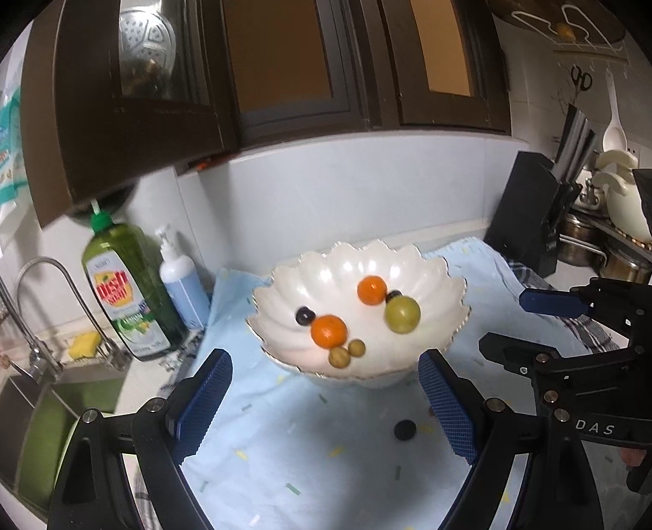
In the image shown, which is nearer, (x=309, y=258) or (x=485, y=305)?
(x=485, y=305)

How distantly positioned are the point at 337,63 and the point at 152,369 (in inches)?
27.13

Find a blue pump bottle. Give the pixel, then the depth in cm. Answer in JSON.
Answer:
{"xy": [182, 281], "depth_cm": 35.2}

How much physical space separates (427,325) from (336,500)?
0.244m

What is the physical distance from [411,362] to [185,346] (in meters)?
0.338

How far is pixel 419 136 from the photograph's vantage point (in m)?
0.411

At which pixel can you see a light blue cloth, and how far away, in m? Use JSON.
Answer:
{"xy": [311, 468], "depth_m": 0.193}

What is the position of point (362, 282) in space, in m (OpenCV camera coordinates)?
(0.054, 0.025, 0.386)

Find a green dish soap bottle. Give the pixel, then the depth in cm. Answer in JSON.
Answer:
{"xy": [127, 289], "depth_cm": 29.1}

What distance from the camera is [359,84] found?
0.456m

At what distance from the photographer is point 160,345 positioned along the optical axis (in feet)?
1.131

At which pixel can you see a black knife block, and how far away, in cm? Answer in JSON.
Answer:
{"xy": [534, 221], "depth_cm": 35.6}

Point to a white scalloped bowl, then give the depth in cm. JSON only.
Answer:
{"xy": [430, 264], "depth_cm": 37.8}

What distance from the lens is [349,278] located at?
44.1 cm

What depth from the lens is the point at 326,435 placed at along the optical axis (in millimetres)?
225

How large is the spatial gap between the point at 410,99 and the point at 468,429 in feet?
1.819

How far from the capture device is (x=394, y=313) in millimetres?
315

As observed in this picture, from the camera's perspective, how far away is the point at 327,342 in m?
0.307

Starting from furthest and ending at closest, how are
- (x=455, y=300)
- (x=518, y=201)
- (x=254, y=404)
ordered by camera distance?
(x=518, y=201) > (x=455, y=300) > (x=254, y=404)

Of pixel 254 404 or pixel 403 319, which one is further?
pixel 403 319

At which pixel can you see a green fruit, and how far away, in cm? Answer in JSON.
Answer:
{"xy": [403, 314], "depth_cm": 31.1}

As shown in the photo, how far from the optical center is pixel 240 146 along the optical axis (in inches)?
17.59

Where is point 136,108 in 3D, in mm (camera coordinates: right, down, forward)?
(-157, -134, 145)
